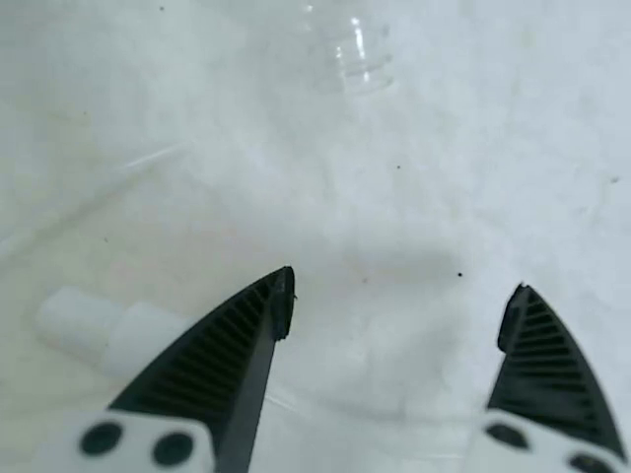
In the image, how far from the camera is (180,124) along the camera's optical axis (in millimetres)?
140

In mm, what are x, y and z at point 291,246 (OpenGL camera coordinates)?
(-11, -3, -144)

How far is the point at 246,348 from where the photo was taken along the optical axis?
101mm

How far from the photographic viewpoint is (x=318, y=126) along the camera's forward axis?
14.1cm

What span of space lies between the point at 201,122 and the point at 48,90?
4.8 cm

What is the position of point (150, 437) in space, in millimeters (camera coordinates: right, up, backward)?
(-27, -31, -70)

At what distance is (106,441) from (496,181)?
0.413 ft

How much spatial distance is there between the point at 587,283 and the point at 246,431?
11.9cm

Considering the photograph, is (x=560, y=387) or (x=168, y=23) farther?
(x=168, y=23)

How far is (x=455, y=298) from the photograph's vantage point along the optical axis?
0.146 meters

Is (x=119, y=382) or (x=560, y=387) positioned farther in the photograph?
(x=119, y=382)

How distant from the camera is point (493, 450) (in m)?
0.068

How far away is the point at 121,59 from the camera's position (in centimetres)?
13.8

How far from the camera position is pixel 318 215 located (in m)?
0.143

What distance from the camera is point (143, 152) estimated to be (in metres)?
0.140

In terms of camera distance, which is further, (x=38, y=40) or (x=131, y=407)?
(x=38, y=40)

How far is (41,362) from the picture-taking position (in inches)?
5.71

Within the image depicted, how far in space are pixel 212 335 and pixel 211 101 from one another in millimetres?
76

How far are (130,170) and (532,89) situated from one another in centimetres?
12.9

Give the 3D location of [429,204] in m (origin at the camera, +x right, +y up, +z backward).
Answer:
(0.034, 0.010, -0.143)

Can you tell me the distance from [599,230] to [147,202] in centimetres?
14.6
